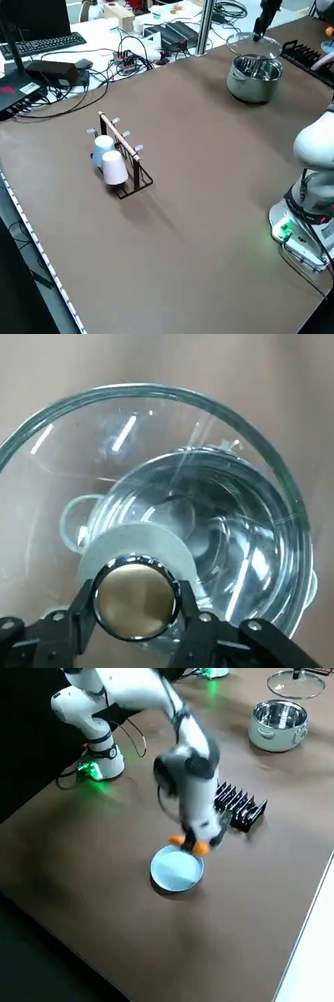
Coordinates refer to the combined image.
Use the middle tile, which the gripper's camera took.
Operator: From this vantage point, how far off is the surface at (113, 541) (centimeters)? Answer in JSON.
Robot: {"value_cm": 15.3}
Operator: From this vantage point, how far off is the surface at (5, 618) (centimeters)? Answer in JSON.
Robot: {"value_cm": 9.9}
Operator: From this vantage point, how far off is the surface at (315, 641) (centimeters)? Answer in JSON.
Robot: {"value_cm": 47.0}
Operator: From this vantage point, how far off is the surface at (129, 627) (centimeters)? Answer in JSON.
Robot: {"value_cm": 13.0}
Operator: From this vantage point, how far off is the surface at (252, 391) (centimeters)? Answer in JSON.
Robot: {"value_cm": 42.5}
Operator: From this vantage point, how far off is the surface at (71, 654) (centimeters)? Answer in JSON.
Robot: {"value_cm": 7.9}
